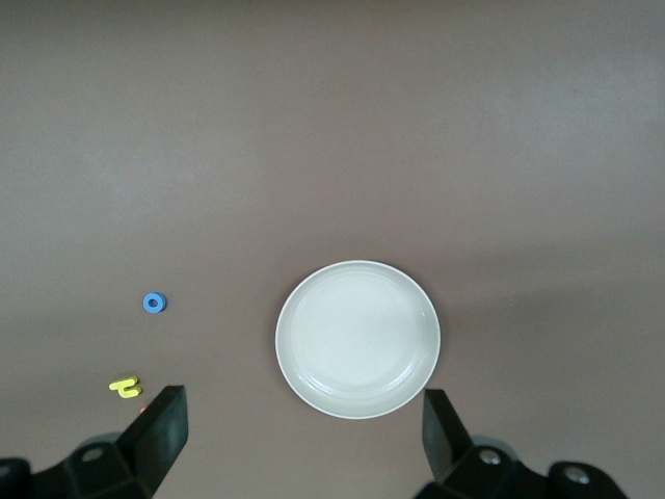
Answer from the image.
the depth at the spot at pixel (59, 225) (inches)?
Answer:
19.1 in
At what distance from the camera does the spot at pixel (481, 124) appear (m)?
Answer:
0.474 m
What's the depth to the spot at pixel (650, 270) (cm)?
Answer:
49.8 cm
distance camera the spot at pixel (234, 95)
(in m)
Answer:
0.468 m
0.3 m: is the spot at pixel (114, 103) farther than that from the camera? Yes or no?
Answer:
yes
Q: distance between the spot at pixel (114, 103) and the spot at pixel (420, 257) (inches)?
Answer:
16.0 in
